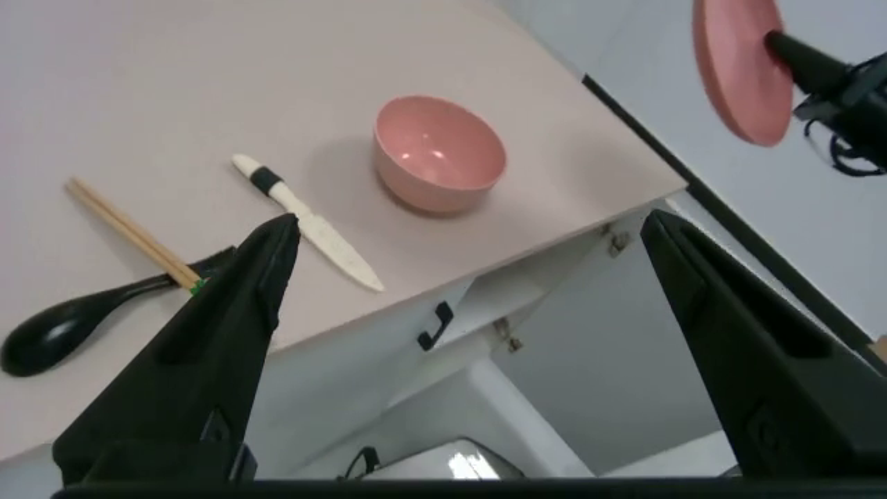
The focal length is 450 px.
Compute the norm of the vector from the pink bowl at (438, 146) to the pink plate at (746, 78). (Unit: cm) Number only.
30.8
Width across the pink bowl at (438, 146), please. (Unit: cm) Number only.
13.5
